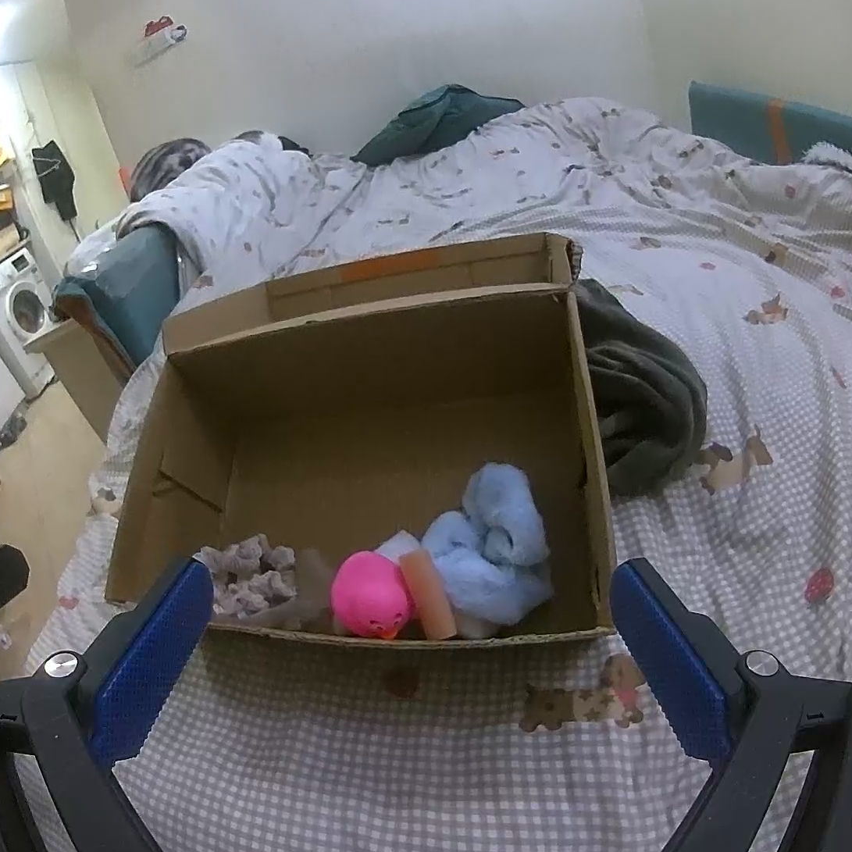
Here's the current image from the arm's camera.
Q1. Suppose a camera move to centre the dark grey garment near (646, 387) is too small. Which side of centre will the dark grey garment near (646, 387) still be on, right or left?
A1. Right.

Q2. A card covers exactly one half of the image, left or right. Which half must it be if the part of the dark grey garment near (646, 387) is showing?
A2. Left.

